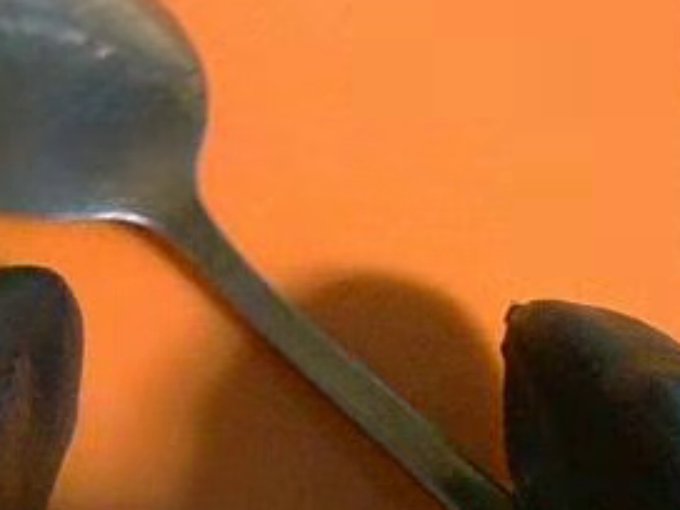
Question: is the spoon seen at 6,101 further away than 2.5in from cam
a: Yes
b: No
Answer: a

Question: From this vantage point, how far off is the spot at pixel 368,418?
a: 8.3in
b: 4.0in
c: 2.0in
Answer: b

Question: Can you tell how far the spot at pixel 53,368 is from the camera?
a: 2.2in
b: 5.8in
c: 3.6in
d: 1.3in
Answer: c

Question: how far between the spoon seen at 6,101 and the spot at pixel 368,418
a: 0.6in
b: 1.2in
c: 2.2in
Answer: c

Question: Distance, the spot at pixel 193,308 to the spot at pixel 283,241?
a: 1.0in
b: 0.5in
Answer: b

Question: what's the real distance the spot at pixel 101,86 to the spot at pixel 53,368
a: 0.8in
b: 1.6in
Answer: b

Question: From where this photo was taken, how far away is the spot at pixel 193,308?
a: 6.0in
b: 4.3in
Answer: b

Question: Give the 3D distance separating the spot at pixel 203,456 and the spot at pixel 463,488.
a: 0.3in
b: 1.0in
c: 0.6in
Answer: b

